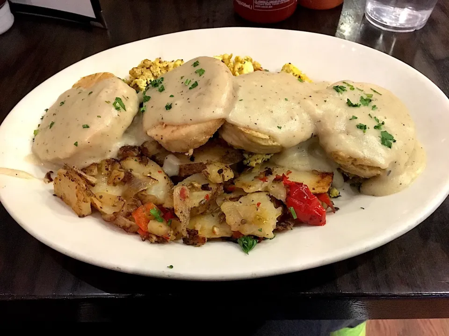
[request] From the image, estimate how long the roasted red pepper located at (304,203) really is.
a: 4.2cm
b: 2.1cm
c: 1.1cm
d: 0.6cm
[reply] a: 4.2cm
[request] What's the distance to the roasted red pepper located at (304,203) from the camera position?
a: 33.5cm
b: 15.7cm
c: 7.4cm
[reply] a: 33.5cm
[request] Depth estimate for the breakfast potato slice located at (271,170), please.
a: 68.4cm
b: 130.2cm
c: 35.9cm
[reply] c: 35.9cm
